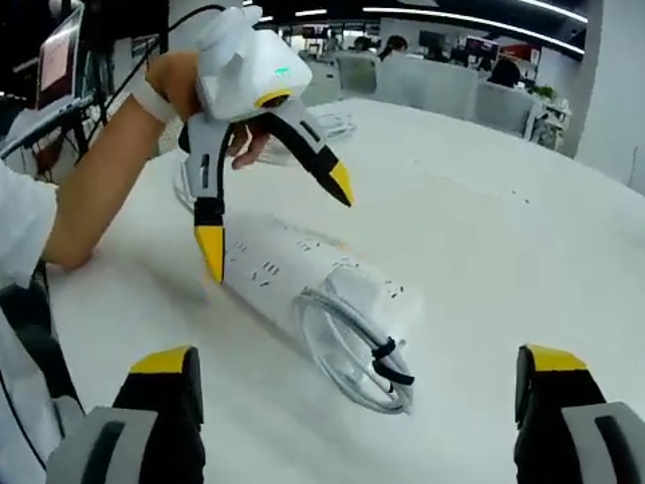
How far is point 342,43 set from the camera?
411.1 centimetres

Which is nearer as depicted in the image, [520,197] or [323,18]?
[520,197]

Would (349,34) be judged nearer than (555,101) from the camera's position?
No

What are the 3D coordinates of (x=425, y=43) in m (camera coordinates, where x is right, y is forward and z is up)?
(1.710, 3.850, 3.508)

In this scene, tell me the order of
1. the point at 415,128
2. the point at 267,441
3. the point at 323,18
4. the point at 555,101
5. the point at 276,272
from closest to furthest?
the point at 267,441 → the point at 276,272 → the point at 415,128 → the point at 555,101 → the point at 323,18

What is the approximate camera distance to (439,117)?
876 mm

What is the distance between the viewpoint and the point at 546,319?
8.11 inches

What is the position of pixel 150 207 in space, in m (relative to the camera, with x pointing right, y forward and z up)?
(-0.267, 0.378, 0.050)

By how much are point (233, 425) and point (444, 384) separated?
151 mm

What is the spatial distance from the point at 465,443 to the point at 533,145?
983 millimetres

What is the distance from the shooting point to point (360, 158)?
1.677 feet

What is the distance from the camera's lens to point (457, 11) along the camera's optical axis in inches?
127.57

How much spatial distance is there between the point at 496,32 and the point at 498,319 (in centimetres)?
541.4

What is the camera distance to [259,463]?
0.134m

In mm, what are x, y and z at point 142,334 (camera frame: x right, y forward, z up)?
(-163, 207, -83)

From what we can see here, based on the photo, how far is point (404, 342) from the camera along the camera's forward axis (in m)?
0.207

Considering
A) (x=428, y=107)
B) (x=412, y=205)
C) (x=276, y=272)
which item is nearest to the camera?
(x=276, y=272)

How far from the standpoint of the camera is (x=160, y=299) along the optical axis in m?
0.240

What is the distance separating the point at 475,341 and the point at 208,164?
0.839 ft

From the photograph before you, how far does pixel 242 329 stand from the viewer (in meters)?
0.220

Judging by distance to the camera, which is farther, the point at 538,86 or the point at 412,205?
the point at 538,86

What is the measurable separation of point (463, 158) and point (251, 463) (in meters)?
0.625

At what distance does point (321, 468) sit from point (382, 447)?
41 millimetres
